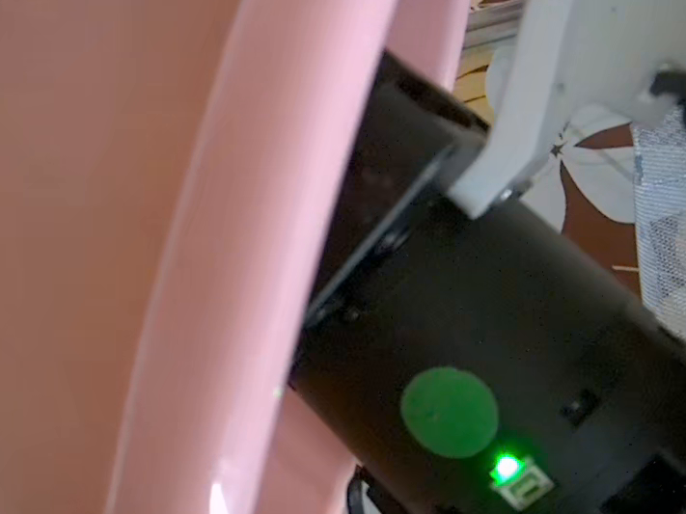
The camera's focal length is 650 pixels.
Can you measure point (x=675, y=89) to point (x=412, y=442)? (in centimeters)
6.9 cm
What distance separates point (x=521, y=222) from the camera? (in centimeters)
13.3 cm
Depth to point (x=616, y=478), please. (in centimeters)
12.0 cm
